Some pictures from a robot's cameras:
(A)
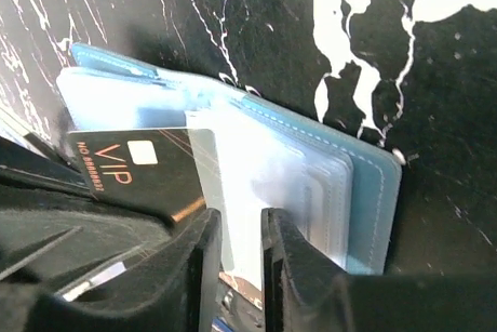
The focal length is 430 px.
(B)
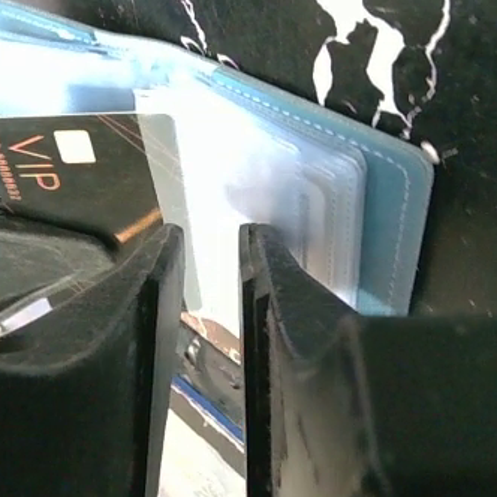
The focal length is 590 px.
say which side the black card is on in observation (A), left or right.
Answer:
left
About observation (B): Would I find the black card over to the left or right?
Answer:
left
